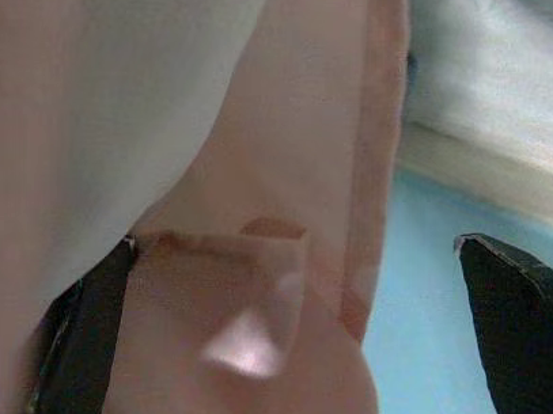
Question: Do you think the spot at column 540, row 341 or the spot at column 171, row 319 is closer to the camera?
Answer: the spot at column 540, row 341

Question: Do you think the spot at column 113, row 238 or the spot at column 201, row 341 is closer to the camera?
Answer: the spot at column 113, row 238

Question: Do you think the spot at column 337, row 386 or the spot at column 71, row 285 is closer to the camera?
Answer: the spot at column 71, row 285

Question: Where along the depth axis is the spot at column 491, row 306, counting from the camera?
Answer: ~9.9 cm

